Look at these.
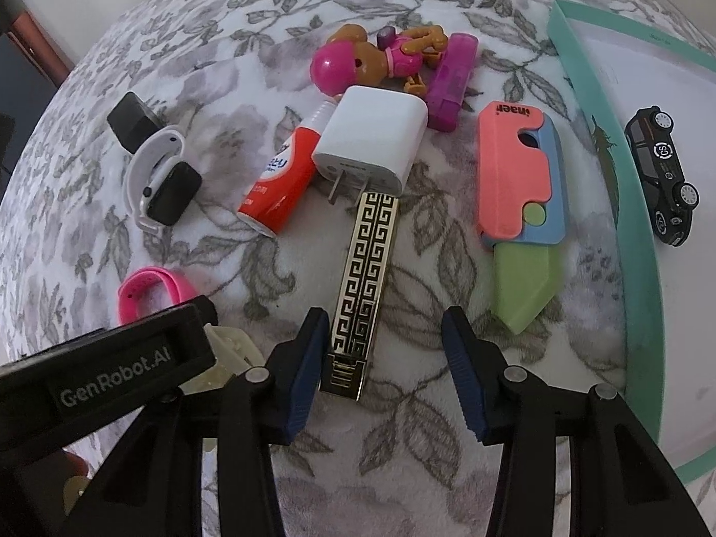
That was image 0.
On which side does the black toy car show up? right
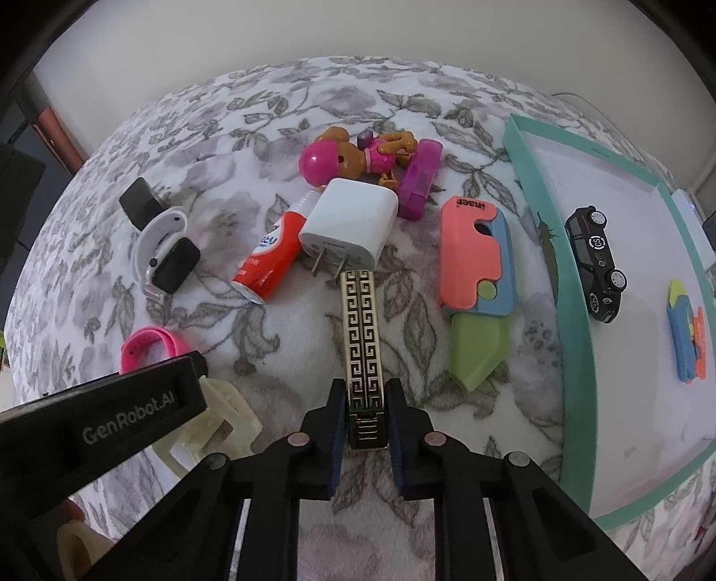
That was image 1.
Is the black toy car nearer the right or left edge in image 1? right
